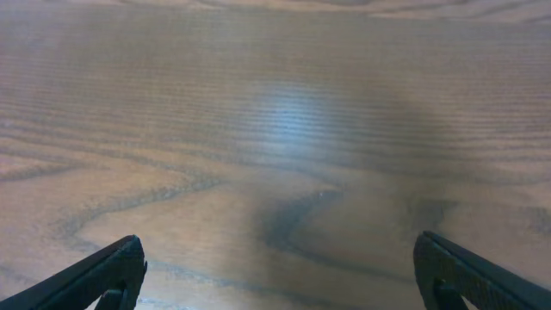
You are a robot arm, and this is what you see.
Is the separation between pixel 89,182 and the camera under 10 cm?
Answer: Nope
Between pixel 89,182 and pixel 209,207, how far is it?
Answer: 9.0 cm
What's the distance from my viewpoint to pixel 238,139?
Answer: 21.0 cm
Can you measure pixel 137,106 to pixel 140,189?
Answer: 7.3 cm
